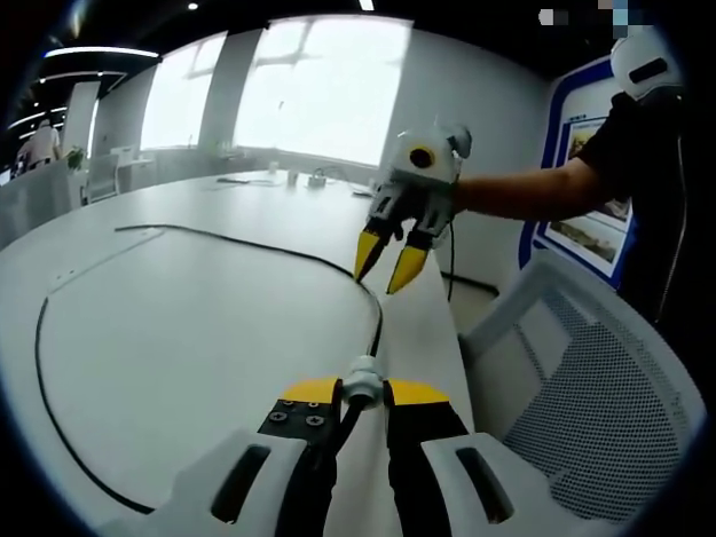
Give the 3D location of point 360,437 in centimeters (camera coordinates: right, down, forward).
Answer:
(0.1, 13.1, 15.4)

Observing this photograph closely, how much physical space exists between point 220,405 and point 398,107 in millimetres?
2422

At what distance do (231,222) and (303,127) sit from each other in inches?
85.44

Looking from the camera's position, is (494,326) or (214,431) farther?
(494,326)

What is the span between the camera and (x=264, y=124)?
2.222 m

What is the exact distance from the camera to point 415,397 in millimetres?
87

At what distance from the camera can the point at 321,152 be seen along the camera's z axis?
225.9 cm

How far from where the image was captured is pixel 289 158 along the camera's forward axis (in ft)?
7.559

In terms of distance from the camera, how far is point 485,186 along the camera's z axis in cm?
30.9

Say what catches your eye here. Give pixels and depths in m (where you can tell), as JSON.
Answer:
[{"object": "mesh chair", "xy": [587, 384]}, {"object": "gland", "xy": [360, 381], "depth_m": 0.108}]

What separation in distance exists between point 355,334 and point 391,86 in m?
2.436

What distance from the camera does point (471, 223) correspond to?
213.8cm

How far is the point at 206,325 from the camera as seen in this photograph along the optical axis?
22.0cm

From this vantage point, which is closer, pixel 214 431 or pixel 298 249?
pixel 214 431

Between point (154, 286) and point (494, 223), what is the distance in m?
2.484

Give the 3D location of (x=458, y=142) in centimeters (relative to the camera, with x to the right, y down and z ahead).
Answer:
(10.6, -13.4, 21.6)

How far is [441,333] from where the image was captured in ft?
0.989
